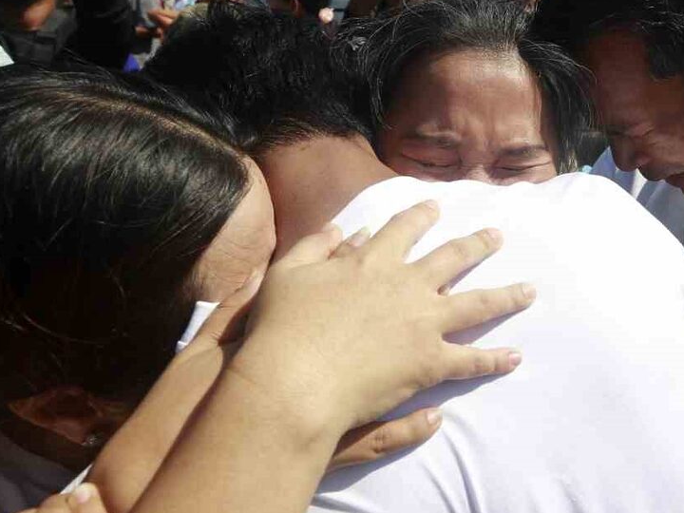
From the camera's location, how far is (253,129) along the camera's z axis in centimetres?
147

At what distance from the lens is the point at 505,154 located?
1858mm

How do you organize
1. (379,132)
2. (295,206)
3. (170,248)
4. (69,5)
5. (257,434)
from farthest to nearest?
(69,5) > (379,132) > (295,206) > (170,248) > (257,434)

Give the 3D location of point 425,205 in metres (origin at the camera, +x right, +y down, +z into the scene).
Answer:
(0.09, -0.06, 1.02)

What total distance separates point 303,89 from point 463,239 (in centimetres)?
65

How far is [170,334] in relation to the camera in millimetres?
1056

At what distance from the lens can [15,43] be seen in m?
3.78

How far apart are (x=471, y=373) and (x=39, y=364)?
0.49m

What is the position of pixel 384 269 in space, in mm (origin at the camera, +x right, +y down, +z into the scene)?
(44, 13, 917)

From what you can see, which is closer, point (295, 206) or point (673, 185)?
point (295, 206)

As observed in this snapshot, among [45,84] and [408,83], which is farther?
[408,83]

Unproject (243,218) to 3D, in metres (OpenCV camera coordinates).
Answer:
(-0.12, -0.05, 1.09)

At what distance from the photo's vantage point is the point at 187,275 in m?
1.05

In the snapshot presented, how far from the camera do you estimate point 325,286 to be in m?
0.90

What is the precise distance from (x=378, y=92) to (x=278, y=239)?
74 cm

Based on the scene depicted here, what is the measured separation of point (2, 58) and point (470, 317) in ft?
5.17

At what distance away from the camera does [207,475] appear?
77 centimetres

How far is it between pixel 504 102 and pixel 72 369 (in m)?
1.13

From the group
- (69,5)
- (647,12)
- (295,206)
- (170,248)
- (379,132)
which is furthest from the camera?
(69,5)

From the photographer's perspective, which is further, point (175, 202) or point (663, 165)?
point (663, 165)

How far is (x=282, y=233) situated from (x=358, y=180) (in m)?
0.14

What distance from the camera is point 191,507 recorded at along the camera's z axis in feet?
2.49

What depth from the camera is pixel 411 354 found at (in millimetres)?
861
